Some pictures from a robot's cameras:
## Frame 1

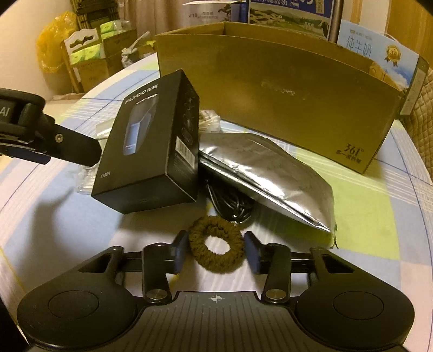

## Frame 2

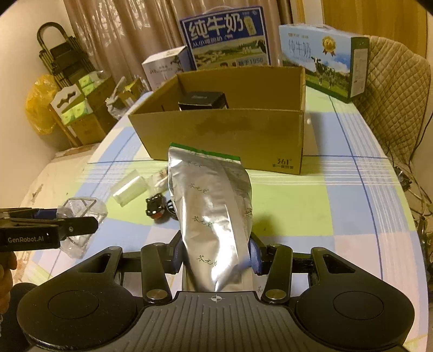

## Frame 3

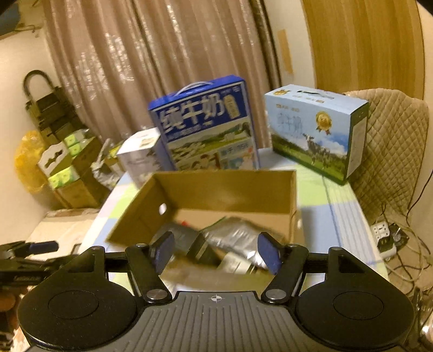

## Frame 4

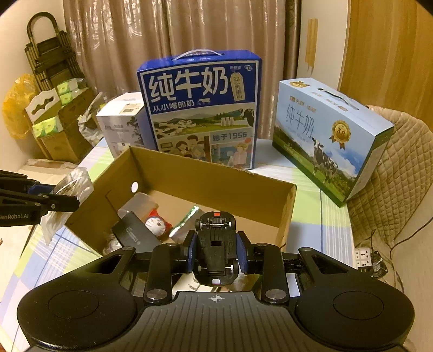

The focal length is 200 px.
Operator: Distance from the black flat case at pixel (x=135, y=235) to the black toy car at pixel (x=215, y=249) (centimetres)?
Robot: 16.0 centimetres
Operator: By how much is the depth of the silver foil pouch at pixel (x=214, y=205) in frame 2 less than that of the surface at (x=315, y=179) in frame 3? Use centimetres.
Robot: 37.2 centimetres
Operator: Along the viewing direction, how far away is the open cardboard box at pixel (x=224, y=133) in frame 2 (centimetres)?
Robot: 32.2 centimetres
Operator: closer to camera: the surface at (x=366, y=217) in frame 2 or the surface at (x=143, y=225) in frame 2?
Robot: the surface at (x=366, y=217) in frame 2
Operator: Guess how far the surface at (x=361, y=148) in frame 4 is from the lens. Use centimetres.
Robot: 30.3 centimetres
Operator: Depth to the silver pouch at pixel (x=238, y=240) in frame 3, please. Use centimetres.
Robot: 35.8 centimetres
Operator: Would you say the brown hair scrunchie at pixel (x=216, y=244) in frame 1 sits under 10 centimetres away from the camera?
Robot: no
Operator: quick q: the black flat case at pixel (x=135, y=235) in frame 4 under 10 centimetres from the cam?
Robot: no
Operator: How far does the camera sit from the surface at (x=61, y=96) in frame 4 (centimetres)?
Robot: 102.6 centimetres
